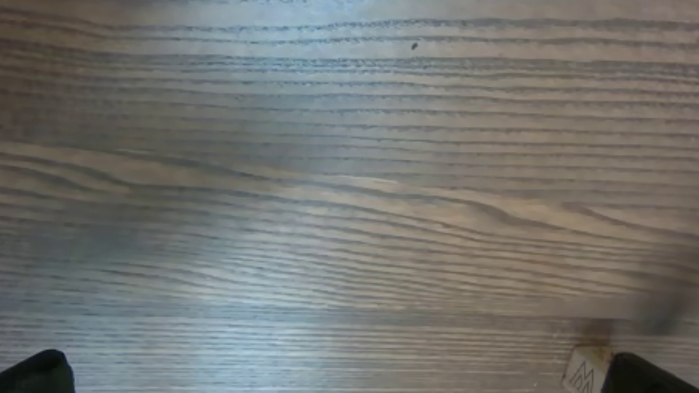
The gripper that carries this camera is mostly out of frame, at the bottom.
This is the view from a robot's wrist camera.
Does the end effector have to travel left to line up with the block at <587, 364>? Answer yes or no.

No

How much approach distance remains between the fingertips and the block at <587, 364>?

The gripper's remaining advance to be level with the block at <587, 364> is 17.0 cm.

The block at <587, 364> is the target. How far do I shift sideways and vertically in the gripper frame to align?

The in-plane displacement from the gripper axis to the block at <587, 364> amounts to 16.4 cm to the right and 16.1 cm down.

